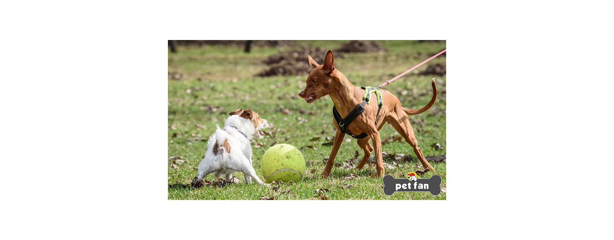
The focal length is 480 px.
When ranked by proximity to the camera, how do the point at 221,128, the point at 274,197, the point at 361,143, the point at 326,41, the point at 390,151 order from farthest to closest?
1. the point at 326,41
2. the point at 221,128
3. the point at 390,151
4. the point at 361,143
5. the point at 274,197

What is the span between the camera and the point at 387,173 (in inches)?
260

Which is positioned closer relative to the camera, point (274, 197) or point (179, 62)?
point (274, 197)

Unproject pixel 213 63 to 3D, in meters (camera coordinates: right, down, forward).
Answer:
(-3.05, -1.83, 15.73)

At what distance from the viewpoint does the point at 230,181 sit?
6438 mm

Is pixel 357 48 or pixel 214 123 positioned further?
pixel 357 48

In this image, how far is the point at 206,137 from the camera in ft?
33.1

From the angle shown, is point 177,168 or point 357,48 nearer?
point 177,168

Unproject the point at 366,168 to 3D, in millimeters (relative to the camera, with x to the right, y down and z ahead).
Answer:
(874, 714, 7133)

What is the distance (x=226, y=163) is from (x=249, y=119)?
0.84 meters

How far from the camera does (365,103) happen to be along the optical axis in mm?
6125

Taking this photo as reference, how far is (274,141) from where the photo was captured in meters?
9.40

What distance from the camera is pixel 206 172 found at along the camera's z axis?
5.97 metres

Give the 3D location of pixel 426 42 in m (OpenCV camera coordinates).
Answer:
(3.98, -2.57, 16.12)

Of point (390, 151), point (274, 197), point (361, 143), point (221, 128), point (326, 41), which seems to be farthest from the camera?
point (326, 41)

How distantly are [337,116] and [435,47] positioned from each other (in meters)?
11.0

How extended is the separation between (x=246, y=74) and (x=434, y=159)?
8448 millimetres

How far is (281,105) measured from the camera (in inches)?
487

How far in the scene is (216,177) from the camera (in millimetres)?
6570

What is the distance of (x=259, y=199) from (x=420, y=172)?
7.14 ft

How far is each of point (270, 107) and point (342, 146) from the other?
3739 mm

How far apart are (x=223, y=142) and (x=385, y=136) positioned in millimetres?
4705

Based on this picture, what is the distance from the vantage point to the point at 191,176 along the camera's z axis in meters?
6.94
